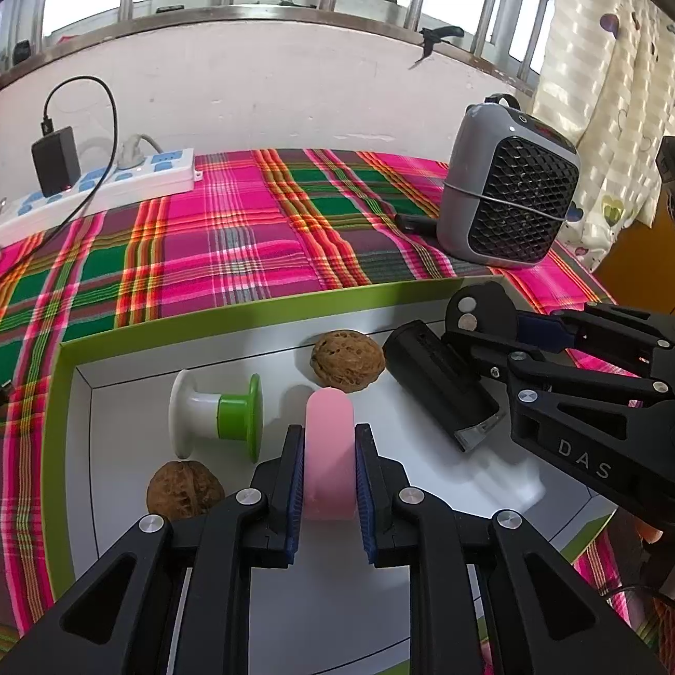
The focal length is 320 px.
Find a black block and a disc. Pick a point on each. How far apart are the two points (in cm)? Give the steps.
Black block: at (442, 384), depth ≈ 13.5 cm
Disc: at (481, 309), depth ≈ 15.2 cm
Difference in the image plane ≈ 4.7 cm
Depth difference = 15.2 − 13.5 = 1.7 cm
Straight-line distance = √(difference in the image plane² + depth difference²) = √(4.7² + 1.7²) = 5.0 cm
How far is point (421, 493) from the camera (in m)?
0.08
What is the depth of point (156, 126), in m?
0.31
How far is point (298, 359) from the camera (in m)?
0.15
